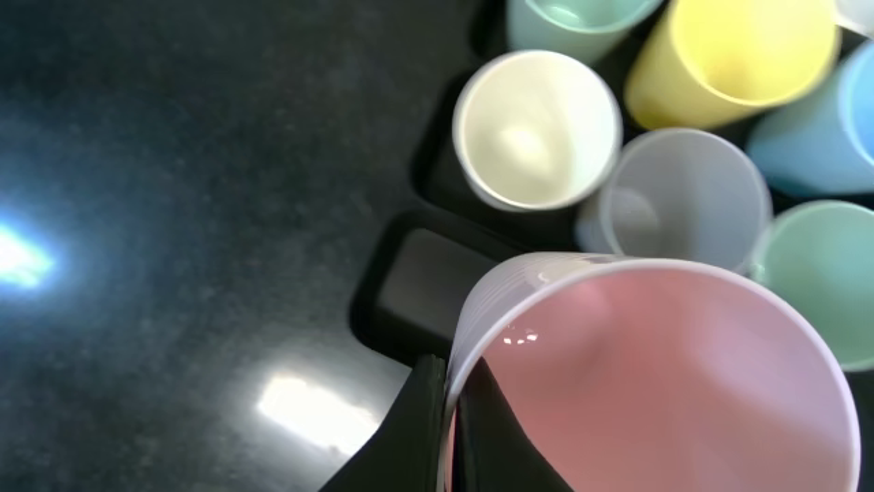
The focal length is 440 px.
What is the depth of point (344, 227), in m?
0.296
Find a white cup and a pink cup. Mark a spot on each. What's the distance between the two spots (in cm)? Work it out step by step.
White cup: at (537, 130), depth: about 23.3 cm
Pink cup: at (654, 383), depth: about 11.8 cm
Difference in the image plane: about 9.8 cm
Depth difference = 23.3 - 11.8 = 11.5 cm
Straight-line distance = sqrt(difference in the image plane^2 + depth difference^2) = sqrt(9.8^2 + 11.5^2) = 15.1 cm
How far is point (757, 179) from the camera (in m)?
0.203
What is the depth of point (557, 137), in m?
0.230
